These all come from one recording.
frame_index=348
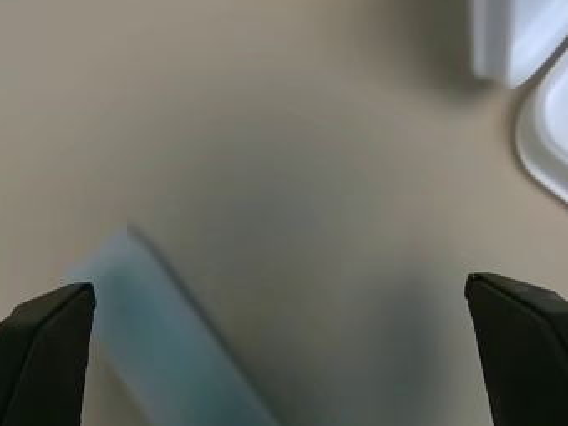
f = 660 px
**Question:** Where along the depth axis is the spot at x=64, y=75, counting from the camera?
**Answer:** ~7.3 inches

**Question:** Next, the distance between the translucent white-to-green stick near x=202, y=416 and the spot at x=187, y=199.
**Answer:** ~2.2 inches

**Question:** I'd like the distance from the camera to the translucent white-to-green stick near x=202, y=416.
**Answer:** ~6.1 inches

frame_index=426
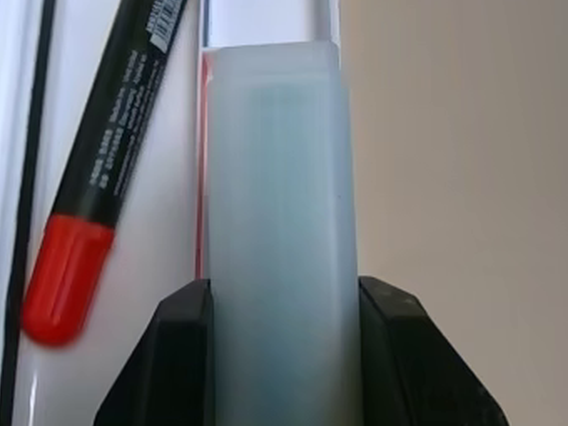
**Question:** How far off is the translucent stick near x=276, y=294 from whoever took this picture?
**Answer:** ~4.5 inches

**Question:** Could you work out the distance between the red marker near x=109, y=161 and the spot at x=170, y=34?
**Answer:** ~1.8 inches

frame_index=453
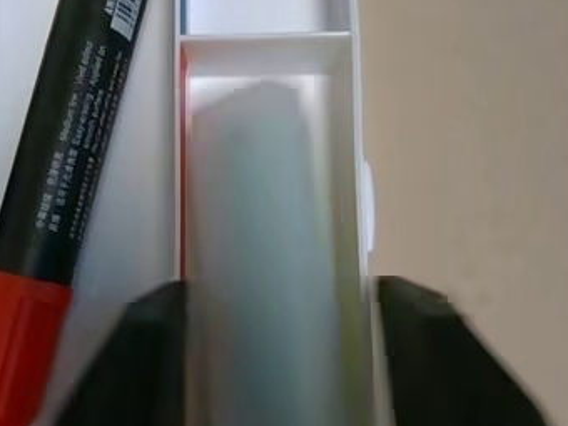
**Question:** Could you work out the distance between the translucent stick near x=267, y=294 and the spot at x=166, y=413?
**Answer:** ~2.2 inches

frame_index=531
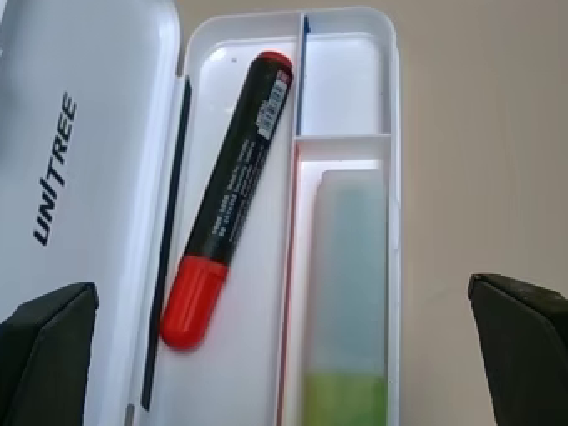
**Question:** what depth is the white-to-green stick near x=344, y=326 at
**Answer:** ~8.9 inches

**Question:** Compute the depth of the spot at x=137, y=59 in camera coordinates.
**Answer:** ~10.3 inches

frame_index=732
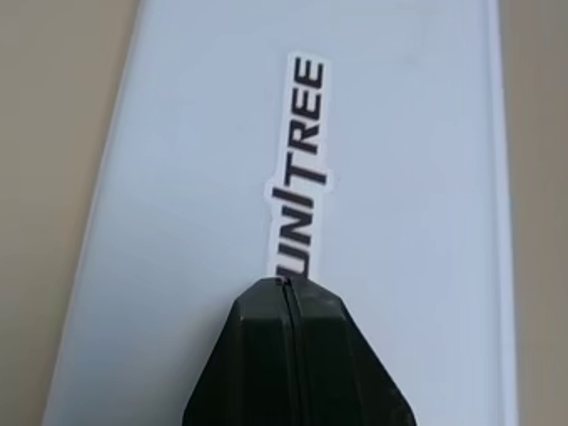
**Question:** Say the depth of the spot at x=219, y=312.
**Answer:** ~4.9 inches

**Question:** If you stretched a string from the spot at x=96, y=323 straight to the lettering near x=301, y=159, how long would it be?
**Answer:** ~2.1 inches

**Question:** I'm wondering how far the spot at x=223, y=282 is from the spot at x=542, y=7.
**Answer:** ~5.8 inches

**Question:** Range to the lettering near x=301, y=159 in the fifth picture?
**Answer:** ~5.6 inches

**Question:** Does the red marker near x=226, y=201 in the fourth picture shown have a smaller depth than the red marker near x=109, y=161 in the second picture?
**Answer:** no

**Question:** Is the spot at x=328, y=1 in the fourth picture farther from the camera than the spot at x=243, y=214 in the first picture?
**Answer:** yes

